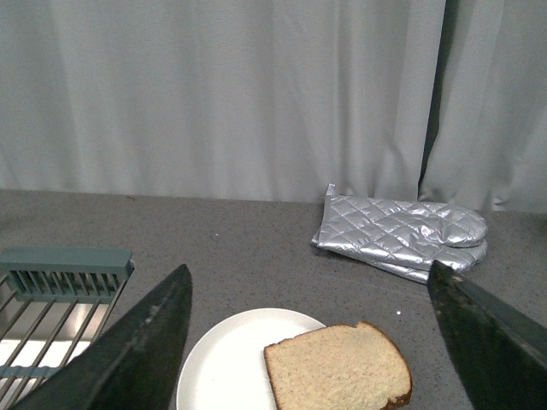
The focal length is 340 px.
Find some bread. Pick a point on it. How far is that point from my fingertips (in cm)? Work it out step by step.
Where the fingertips would meet: at (307, 272), depth ≈ 10.2 cm
Bread: at (338, 366), depth ≈ 35.3 cm
Forward = object depth - fingertip depth = 35.3 - 10.2 = 25.1 cm
Right of the fingertips ≈ 5.8 cm
Down from the fingertips ≈ 14.5 cm
Distance = sqrt(forward^2 + right^2 + down^2) = sqrt(25.1^2 + 5.8^2 + 14.5^2) = 29.6 cm
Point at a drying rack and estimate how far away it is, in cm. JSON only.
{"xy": [60, 292], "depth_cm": 49.8}
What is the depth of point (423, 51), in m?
0.489
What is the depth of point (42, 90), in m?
0.566
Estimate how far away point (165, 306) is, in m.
0.079
